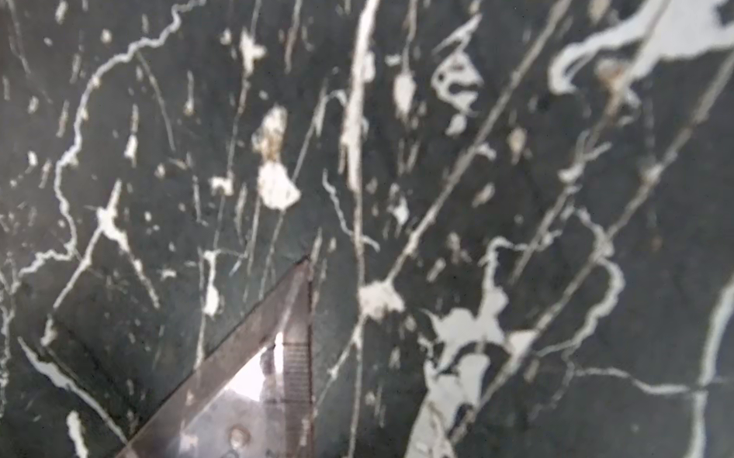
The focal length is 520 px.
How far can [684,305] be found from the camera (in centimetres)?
7.4

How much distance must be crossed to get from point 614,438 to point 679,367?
0.013 meters

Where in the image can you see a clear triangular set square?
[193, 435]

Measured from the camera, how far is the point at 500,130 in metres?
0.073

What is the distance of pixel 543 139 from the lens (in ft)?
0.239

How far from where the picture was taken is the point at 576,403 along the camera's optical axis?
0.078 meters

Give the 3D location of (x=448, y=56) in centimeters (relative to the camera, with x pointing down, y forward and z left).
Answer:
(-2.1, 7.2, -1.0)

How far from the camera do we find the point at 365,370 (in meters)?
0.080

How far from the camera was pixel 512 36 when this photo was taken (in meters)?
0.071

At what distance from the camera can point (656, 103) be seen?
0.231 ft

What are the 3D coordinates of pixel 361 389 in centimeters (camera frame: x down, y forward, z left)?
(2.4, 8.1, 0.1)

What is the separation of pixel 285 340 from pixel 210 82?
0.039 m

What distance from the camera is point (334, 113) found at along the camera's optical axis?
0.075m

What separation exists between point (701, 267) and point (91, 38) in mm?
92

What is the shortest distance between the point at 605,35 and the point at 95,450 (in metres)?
0.103
